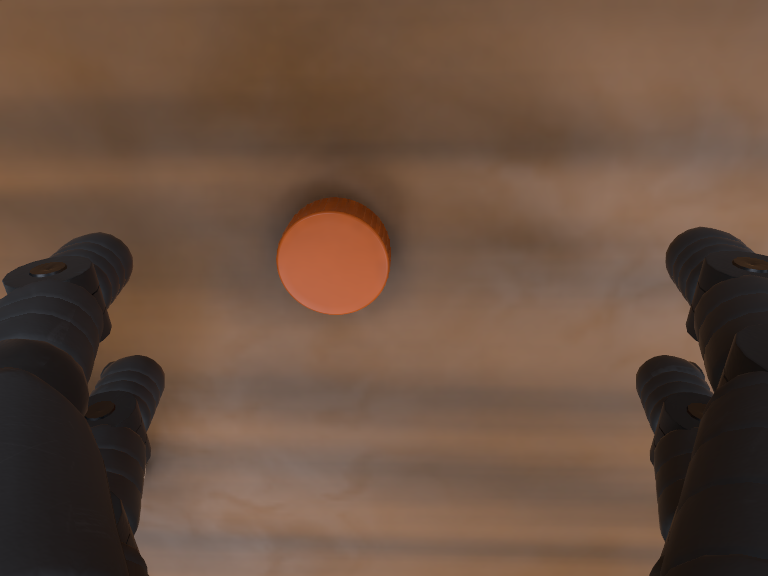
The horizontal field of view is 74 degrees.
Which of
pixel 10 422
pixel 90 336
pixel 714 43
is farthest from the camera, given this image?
pixel 714 43

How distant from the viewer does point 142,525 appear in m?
0.251

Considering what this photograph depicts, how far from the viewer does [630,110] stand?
0.159 metres

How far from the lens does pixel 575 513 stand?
0.781ft

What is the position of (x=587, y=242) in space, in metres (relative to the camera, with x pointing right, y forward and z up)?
(0.071, 0.179, 0.016)

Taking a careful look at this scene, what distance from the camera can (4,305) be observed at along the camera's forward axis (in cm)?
9.2

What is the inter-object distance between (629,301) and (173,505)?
0.732 ft

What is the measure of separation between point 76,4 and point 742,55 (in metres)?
0.198

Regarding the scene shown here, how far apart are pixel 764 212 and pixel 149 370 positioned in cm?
20.2

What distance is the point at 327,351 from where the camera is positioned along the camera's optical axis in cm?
20.2

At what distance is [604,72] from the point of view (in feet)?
0.507

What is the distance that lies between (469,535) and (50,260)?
8.59 inches

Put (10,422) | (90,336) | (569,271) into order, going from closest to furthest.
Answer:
(10,422) < (90,336) < (569,271)

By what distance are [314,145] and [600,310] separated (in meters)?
0.120

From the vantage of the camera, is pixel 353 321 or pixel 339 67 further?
pixel 353 321

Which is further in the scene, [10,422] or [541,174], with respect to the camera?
[541,174]

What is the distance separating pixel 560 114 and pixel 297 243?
0.093 meters

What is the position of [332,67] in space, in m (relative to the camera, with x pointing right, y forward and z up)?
(-0.016, 0.156, 0.068)

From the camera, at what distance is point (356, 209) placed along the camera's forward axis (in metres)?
0.167

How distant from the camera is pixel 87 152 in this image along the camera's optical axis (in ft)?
0.558

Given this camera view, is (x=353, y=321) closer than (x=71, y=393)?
No

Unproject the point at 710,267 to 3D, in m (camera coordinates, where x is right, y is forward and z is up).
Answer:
(0.064, 0.100, 0.004)

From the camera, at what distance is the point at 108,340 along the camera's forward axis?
0.667 feet
